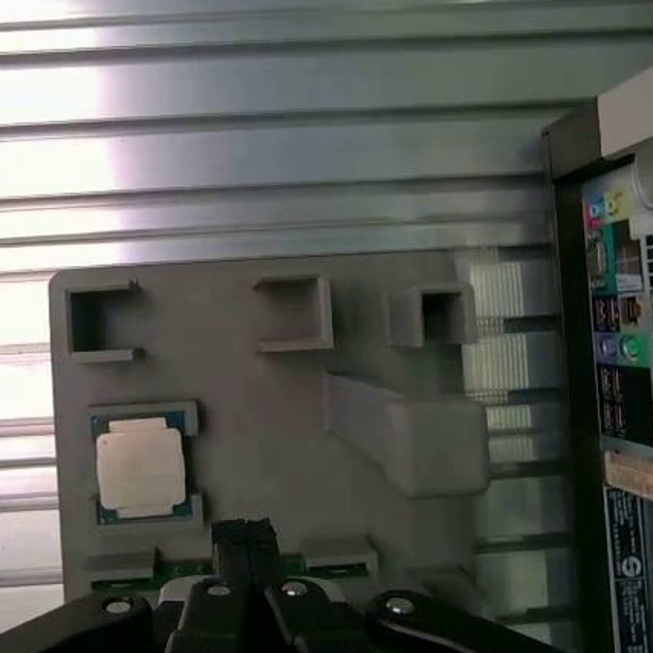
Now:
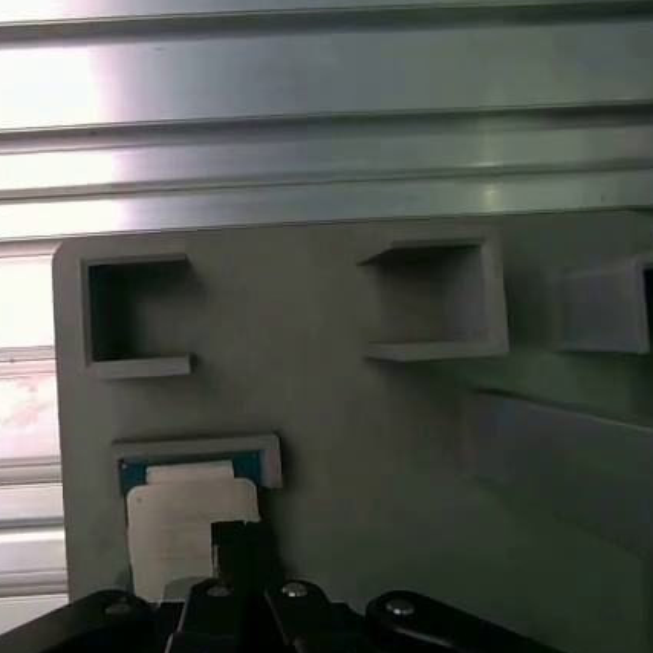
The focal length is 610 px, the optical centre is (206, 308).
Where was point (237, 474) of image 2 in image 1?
[169, 426]
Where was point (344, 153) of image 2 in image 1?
[246, 212]
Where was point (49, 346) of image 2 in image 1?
[46, 342]
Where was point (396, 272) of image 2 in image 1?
[281, 293]
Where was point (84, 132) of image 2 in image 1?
[70, 198]
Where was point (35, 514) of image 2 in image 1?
[37, 455]
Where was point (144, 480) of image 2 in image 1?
[108, 430]
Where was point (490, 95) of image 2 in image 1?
[346, 172]
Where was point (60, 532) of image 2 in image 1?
[53, 468]
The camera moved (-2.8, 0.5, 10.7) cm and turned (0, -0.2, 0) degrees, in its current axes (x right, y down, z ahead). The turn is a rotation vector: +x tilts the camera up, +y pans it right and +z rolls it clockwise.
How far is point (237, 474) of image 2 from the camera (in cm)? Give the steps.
In image 1: (169, 426)
Lens distortion: small
Corrected for the turn = (169, 426) rotated by (0, 0.2, 0) degrees = (171, 426)
Parallax in x = 171 - 237 = -66 px
Pixels from centre = 171 - 206 = -35 px
Depth = (focal length * move right - pixels from centre * move ahead) / parallax = (610 * (-2.8) - (-35) * 10.7) / (-66) = (-1708 - (-374.5)) / (-66) = -1333.5 / (-66) = 20.2 cm
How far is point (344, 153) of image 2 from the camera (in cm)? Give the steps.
In image 1: (246, 212)
Lens distortion: small
Corrected for the turn = (246, 212) rotated by (0, 0.2, 0) degrees = (248, 212)
Parallax in x = 248 - 344 = -96 px
Pixels from centre = 248 - 206 = 42 px
Depth = (focal length * move right - pixels from centre * move ahead) / parallax = (610 * (-2.8) - 42 * 10.7) / (-96) = (-1708 - 449.4) / (-96) = -2157.4 / (-96) = 22.5 cm
